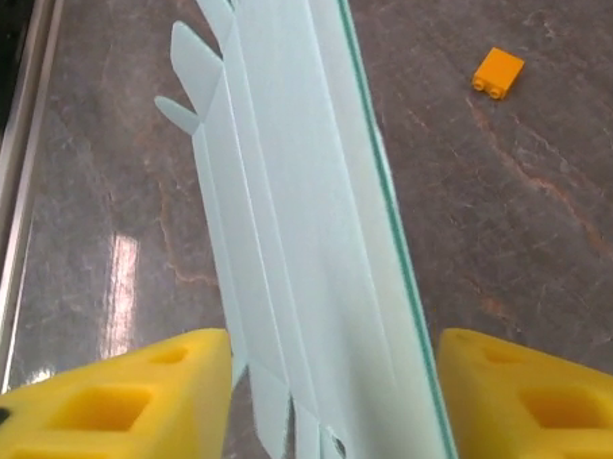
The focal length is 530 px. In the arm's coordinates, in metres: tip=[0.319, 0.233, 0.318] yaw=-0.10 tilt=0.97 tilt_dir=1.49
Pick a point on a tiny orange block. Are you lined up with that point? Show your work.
Tiny orange block: pixel (498, 70)
Spot straight below the gripper: (345, 427)
Error right in the picture ≈ 0.139 m
Error up in the picture ≈ 0.284 m
Picture right, in the arm's axes = (cos(yaw), sin(yaw)) = (cos(-0.10), sin(-0.10)) = (0.995, -0.100)
Picture up, in the arm's axes = (-sin(yaw), cos(yaw)) = (0.100, 0.995)
Move = error right · picture right + error up · picture up = 0.139 · (0.995, -0.100) + 0.284 · (0.100, 0.995) = (0.167, 0.269) m
Target = tip + move = (0.319, 0.233) + (0.167, 0.269) = (0.486, 0.502) m
Distance to move = √(0.167² + 0.269²) = 0.317 m
Lined up (within 0.02 m)? 0.317 ≥ 0.02, so no
